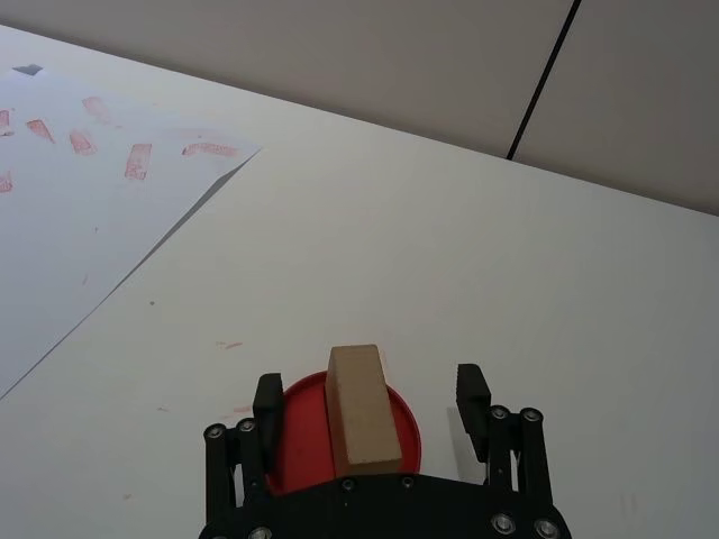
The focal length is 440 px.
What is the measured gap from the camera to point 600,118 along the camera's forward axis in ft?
1.012

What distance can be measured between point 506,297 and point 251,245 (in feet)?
0.489

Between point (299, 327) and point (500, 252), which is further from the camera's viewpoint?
point (500, 252)

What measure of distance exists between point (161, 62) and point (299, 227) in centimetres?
22.7

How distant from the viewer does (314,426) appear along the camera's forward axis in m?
0.174

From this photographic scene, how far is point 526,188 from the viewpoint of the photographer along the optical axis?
0.317 meters

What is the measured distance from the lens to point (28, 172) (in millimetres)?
270

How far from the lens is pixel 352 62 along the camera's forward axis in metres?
0.329

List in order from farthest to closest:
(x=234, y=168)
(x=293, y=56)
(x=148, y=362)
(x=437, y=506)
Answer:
(x=293, y=56), (x=234, y=168), (x=148, y=362), (x=437, y=506)

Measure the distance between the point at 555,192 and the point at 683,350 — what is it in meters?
0.131

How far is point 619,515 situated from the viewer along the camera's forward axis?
178 millimetres

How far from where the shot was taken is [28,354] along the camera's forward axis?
0.647 feet

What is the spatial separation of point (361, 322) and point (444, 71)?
200mm

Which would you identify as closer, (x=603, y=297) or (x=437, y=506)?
(x=437, y=506)

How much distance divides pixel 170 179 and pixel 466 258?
0.634ft

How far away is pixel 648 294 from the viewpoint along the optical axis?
10.50 inches

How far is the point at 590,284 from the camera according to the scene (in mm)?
266

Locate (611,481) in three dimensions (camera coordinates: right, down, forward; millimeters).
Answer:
(109, 91, 188)

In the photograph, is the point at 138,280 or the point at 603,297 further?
the point at 603,297

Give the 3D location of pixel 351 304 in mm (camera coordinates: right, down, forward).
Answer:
(-4, 19, 236)

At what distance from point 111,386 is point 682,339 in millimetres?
296

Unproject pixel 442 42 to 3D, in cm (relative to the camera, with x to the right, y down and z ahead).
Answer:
(5.7, -15.7, 30.2)

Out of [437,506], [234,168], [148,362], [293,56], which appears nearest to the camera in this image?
[437,506]
